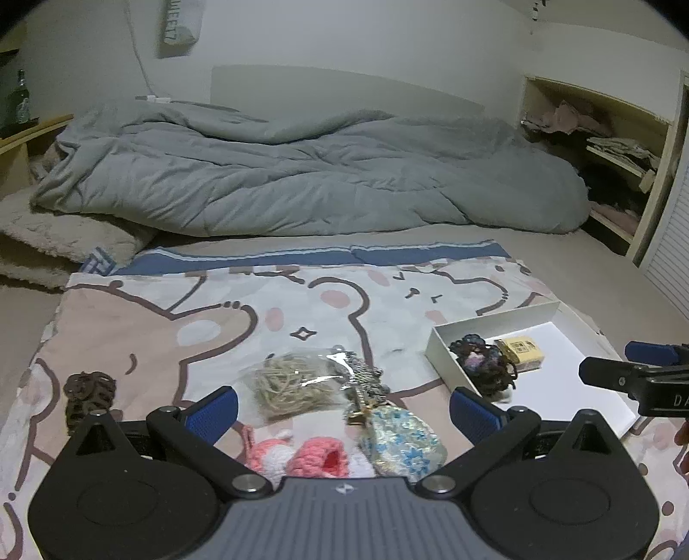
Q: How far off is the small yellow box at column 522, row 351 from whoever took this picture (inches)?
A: 16.8 inches
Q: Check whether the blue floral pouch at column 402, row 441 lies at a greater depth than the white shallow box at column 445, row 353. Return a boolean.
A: false
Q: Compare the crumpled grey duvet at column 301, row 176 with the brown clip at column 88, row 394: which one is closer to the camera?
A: the brown clip
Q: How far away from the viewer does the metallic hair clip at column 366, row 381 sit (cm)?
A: 36.3 centimeters
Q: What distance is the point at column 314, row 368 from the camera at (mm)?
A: 368 millimeters
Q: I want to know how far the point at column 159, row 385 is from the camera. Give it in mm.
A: 352 millimeters
